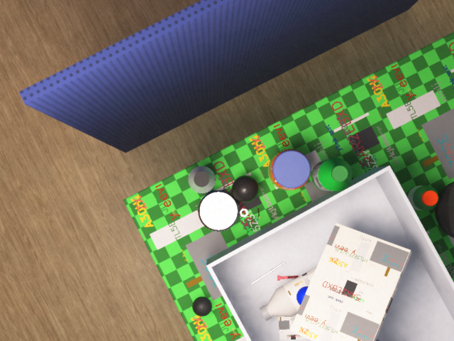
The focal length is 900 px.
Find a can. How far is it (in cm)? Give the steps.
Location: (218, 210)
Opposite edges: (218, 190), (218, 231)
Span in the image = 231 - 190 = 41 px
Real span ~ 8.3 cm
Distance from the camera = focal length * real span / span in the image = 900 * 8.3 / 41 = 182.2 cm
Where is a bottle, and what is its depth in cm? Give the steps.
Location: (423, 197)
Opposite edges: (422, 185), (422, 209)
Span in the image = 209 - 185 = 24 px
Real span ~ 4.9 cm
Distance from the camera = focal length * real span / span in the image = 900 * 4.9 / 24 = 183.8 cm
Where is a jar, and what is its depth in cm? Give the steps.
Location: (289, 170)
Opposite edges: (268, 169), (311, 169)
Span in the image = 311 - 268 = 43 px
Real span ~ 8.5 cm
Distance from the camera = focal length * real span / span in the image = 900 * 8.5 / 43 = 177.9 cm
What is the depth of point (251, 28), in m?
1.65
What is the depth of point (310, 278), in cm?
182.8
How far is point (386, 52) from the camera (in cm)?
282.7
